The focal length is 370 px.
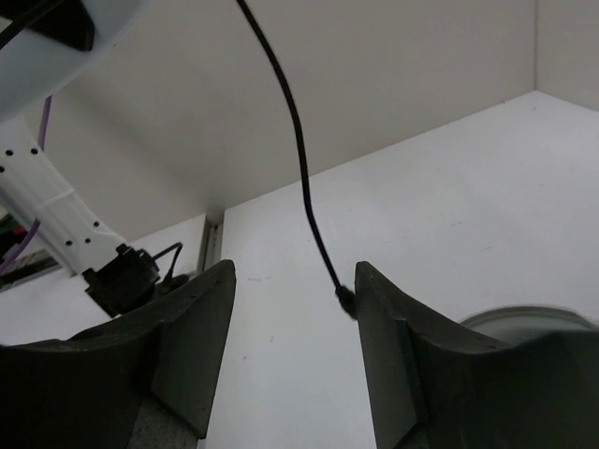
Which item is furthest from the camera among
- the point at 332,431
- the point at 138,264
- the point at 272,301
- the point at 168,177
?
the point at 168,177

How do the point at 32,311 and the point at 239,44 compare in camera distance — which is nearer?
the point at 239,44

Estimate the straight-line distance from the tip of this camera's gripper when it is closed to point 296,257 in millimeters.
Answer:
432

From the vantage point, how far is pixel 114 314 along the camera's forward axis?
1.593 feet

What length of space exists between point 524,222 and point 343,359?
295 millimetres

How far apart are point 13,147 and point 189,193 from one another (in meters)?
0.387

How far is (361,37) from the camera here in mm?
655

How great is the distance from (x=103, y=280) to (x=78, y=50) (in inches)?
14.04

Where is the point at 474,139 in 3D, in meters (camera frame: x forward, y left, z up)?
(0.676, -0.309, 0.152)

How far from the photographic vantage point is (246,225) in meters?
0.710

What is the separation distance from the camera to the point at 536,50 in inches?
27.71

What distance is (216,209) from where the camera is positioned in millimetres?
792

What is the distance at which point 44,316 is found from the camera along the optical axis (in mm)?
691

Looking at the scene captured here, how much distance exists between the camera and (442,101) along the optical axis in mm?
738

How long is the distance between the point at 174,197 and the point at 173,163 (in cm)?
7.8

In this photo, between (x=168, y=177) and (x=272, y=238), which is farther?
(x=168, y=177)

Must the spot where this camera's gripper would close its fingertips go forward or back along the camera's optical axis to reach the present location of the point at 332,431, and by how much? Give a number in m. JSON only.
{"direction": "forward", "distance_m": 0.200}

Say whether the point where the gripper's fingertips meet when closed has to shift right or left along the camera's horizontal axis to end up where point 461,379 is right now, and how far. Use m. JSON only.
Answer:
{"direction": "right", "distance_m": 0.026}

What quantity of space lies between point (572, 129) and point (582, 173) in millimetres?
135

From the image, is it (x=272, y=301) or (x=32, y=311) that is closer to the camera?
(x=272, y=301)

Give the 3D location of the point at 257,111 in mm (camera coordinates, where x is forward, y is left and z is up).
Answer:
(695, 94, 208)

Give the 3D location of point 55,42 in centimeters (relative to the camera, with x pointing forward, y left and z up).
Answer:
(16.2, 11.2, 8.0)

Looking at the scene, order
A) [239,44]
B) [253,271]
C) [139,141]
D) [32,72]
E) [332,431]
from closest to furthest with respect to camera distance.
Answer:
[32,72] → [332,431] → [253,271] → [239,44] → [139,141]

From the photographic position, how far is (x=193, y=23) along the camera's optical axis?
23.69 inches

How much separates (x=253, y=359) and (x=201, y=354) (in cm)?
37.2

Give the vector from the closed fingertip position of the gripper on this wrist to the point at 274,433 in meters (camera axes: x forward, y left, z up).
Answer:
(0.217, 0.027, -0.194)

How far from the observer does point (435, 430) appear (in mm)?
63
